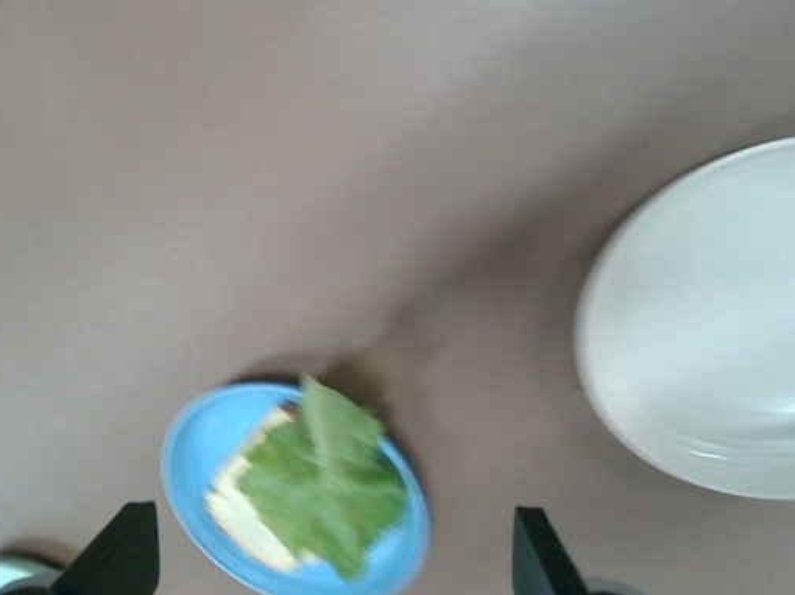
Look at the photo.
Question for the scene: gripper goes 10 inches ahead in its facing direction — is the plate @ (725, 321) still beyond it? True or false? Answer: false
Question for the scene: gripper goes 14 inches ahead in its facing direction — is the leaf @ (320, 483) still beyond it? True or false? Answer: false
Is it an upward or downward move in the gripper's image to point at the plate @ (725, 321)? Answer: up
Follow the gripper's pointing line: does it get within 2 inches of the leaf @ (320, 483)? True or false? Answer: false
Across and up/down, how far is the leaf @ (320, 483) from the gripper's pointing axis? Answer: left 1.0 inches, down 3.4 inches
